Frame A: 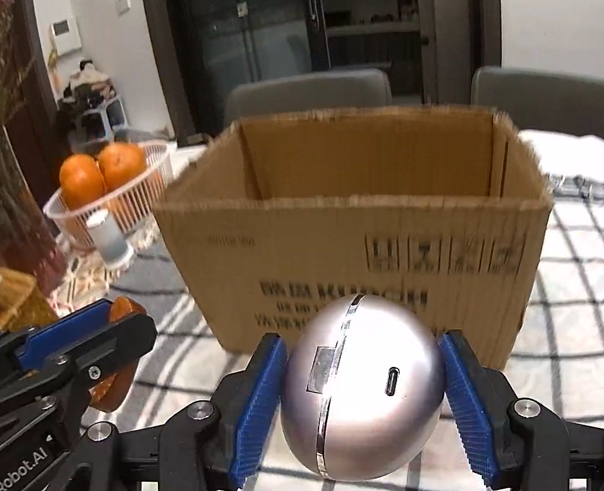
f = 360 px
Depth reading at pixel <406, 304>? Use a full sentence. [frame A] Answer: By my estimate, pixel <406, 304> is 19.9 centimeters from the camera.
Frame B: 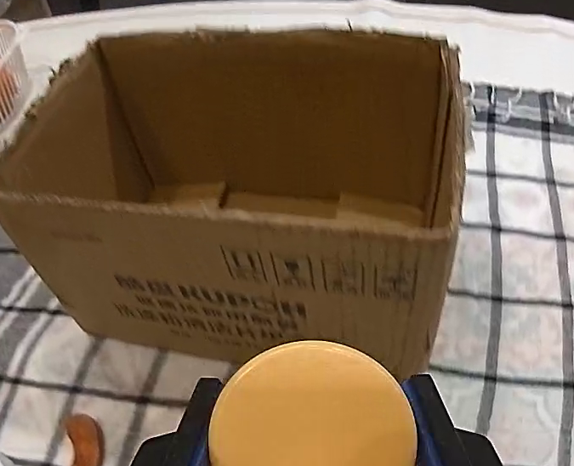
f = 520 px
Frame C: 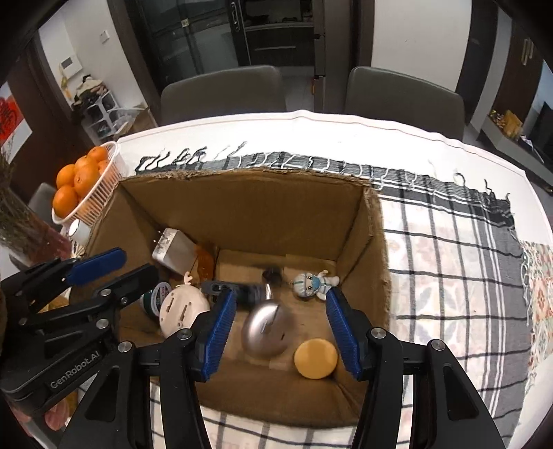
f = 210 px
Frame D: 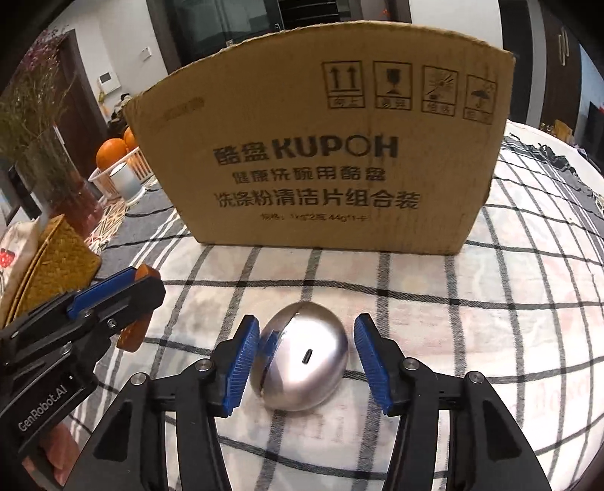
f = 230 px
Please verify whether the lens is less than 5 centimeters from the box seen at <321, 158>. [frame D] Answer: nope
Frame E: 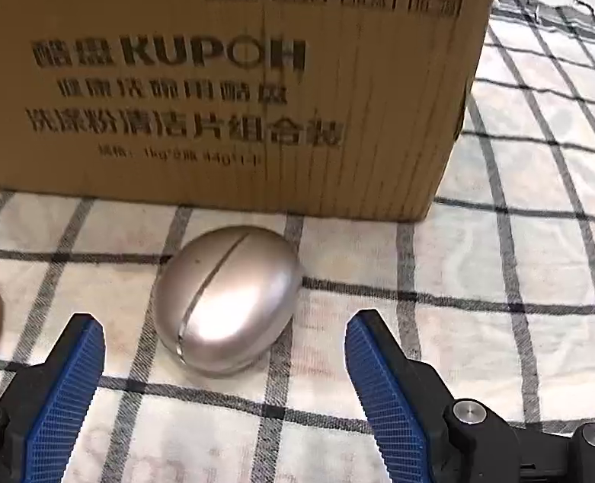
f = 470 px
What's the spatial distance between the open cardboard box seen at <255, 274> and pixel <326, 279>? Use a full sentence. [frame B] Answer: The direct distance between the open cardboard box seen at <255, 274> and pixel <326, 279> works out to 3.2 centimeters.
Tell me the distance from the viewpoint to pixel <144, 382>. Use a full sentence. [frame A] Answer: Pixel <144, 382> sits 29.1 centimeters from the camera.
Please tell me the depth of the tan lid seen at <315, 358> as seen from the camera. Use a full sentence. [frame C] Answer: Looking through the camera, the tan lid seen at <315, 358> is about 16.7 centimeters away.
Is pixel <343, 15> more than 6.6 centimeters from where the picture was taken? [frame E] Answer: yep
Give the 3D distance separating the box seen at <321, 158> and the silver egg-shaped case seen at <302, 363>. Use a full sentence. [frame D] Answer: Going straight from the box seen at <321, 158> to the silver egg-shaped case seen at <302, 363> covers 10.1 centimeters.
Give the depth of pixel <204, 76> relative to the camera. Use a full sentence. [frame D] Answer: Pixel <204, 76> appears at a camera distance of 8.0 centimeters.
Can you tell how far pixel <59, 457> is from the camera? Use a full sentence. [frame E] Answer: By my estimate, pixel <59, 457> is 7.9 centimeters from the camera.
